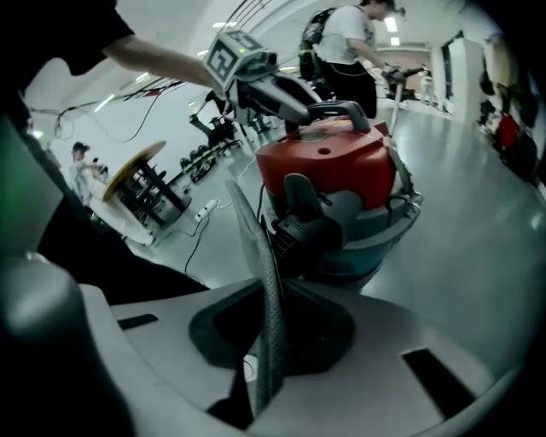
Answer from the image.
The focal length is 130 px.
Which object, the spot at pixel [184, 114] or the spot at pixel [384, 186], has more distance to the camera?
The spot at pixel [184, 114] is further away.

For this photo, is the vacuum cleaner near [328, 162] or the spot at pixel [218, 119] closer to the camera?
Closer: the vacuum cleaner near [328, 162]

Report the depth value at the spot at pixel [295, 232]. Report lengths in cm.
I'd say 12.4 centimetres.

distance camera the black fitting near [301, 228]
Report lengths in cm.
12.5 centimetres.

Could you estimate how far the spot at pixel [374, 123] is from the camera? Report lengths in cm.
That's 15.5 centimetres.

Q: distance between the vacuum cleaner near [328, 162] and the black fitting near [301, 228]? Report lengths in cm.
It's about 7.1 centimetres.

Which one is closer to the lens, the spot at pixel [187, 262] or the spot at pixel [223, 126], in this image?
The nearer one is the spot at pixel [187, 262].

